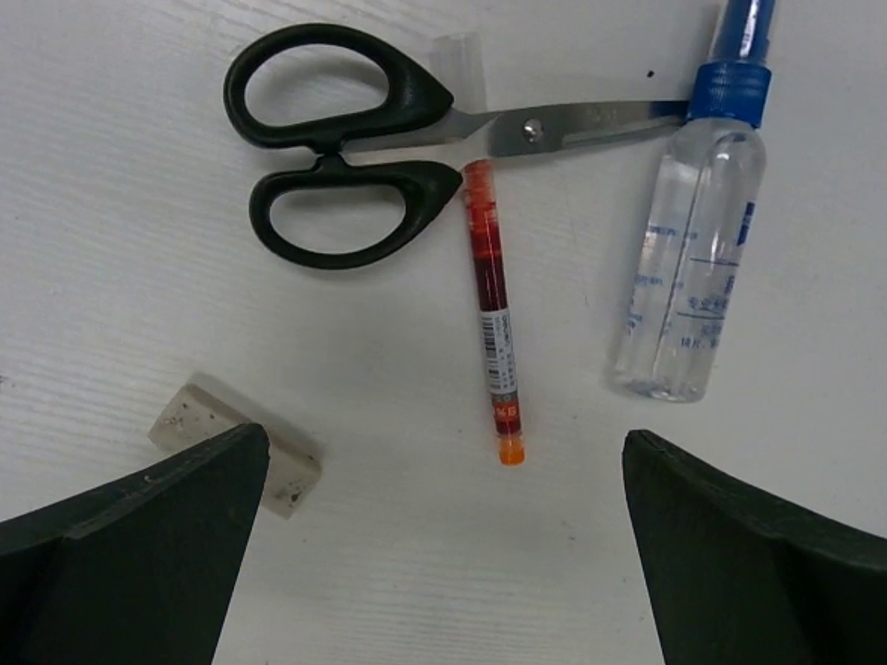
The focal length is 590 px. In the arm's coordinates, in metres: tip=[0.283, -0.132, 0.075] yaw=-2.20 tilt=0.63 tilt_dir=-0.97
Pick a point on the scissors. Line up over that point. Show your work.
Scissors: pixel (417, 116)
Where the gripper would land: (405, 371)
Error right in the picture: about 0.002 m
Error up in the picture: about 0.081 m
Picture right, in the arm's axes = (cos(yaw), sin(yaw)) = (cos(-2.20), sin(-2.20)) = (-0.589, -0.808)
Picture up, in the arm's axes = (-sin(yaw), cos(yaw)) = (0.808, -0.589)
Move = error right * picture right + error up * picture up = 0.002 * (-0.589, -0.808) + 0.081 * (0.808, -0.589) = (0.064, -0.049) m
Goal = tip + move = (0.283, -0.132) + (0.064, -0.049) = (0.347, -0.181) m
Distance to move = sqrt(0.064^2 + (-0.049)^2) = 0.081 m
Lined up to begin with (within 0.02 m)? 0.081 >= 0.02, so no
